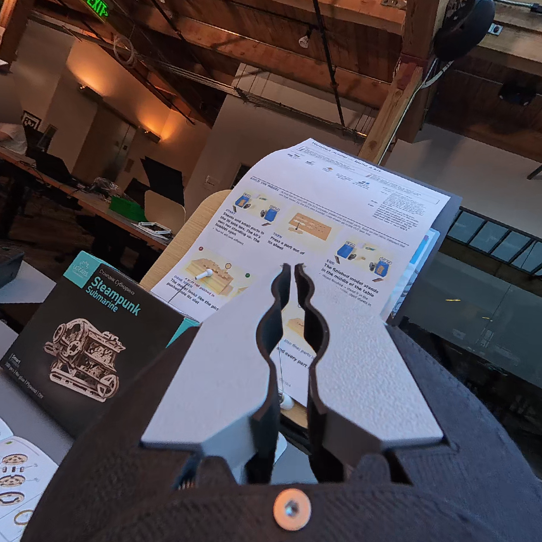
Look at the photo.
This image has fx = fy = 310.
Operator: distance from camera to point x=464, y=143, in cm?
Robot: 360.9 cm.
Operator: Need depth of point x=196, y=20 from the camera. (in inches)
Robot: 196.9 in.
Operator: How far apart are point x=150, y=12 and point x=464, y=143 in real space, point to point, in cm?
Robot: 504.6 cm.
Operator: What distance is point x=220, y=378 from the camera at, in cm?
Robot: 7.8 cm.
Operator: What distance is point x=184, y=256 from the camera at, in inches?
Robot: 18.6 in.
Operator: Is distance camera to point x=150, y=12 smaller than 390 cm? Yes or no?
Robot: No.
